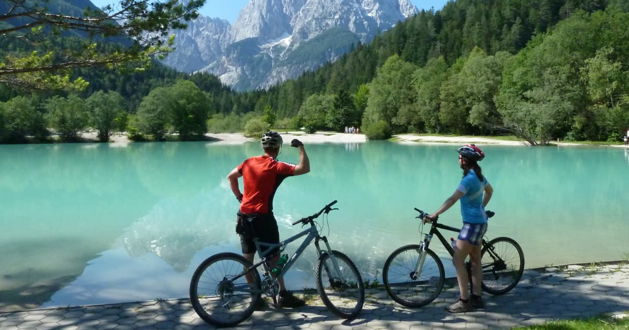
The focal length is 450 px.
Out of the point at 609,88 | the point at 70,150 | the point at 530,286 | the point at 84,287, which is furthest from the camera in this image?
the point at 70,150

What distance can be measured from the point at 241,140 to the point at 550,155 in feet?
174

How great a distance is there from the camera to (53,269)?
7.60m

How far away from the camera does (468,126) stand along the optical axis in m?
61.8

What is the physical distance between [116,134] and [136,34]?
254 ft

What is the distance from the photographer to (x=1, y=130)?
6000 centimetres

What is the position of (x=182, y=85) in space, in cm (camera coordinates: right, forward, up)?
(-2131, 7300, 1287)

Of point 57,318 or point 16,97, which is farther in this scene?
point 16,97

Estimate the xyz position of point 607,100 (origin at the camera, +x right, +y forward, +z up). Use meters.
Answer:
(26.66, 41.22, 5.88)

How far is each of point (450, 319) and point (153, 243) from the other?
6.94 meters

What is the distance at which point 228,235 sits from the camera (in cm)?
1003

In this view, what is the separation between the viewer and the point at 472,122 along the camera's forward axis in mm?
54469

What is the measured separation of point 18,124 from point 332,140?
4343 cm

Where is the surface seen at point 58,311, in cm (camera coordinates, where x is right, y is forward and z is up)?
(-261, 463, -150)

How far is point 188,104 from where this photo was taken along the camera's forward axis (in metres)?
70.6

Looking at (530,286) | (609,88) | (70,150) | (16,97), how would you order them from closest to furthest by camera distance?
(530,286) < (609,88) < (70,150) < (16,97)

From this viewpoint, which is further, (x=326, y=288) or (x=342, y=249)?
(x=342, y=249)

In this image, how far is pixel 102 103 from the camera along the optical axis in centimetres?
6862

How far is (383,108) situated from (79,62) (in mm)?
64032

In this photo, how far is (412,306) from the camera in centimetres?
473

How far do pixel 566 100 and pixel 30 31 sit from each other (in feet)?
146

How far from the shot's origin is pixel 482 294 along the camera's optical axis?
517 centimetres

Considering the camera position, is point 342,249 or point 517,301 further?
point 342,249
